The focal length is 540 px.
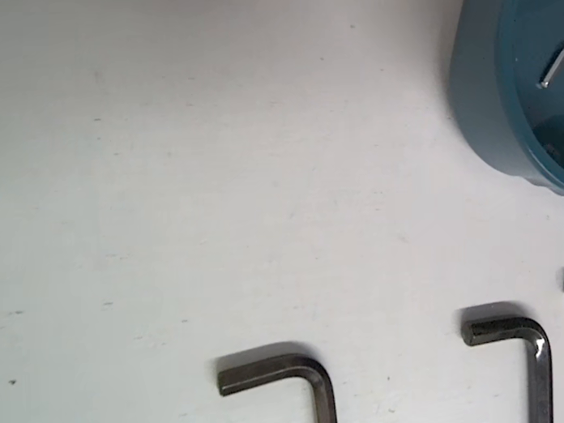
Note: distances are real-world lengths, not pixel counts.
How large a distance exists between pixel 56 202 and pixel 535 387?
217 mm

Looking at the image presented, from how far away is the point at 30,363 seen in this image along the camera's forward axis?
0.715 feet

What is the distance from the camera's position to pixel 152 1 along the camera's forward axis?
221mm

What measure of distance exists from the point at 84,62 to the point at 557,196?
0.21m

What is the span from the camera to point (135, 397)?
0.22 m

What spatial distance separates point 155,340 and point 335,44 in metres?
0.13

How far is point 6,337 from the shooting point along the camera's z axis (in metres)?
0.22

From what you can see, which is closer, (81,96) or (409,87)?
(81,96)

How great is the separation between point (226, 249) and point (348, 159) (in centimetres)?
5.9

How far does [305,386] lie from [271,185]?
78 millimetres

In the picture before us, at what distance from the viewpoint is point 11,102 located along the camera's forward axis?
215 millimetres

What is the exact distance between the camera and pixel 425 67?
241 millimetres

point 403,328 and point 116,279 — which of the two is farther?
point 403,328

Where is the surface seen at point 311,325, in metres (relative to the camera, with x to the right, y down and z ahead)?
(0.014, 0.044, 0.234)

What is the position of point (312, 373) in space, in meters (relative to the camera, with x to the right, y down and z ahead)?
(0.014, 0.060, 0.227)

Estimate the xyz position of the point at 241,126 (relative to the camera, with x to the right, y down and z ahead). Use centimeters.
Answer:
(-1.3, -3.2, 22.8)

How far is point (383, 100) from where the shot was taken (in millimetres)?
238

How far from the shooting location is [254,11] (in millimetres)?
228

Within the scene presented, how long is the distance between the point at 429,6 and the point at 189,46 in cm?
10.5

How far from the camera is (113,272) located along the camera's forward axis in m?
0.22

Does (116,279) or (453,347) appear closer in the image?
(116,279)
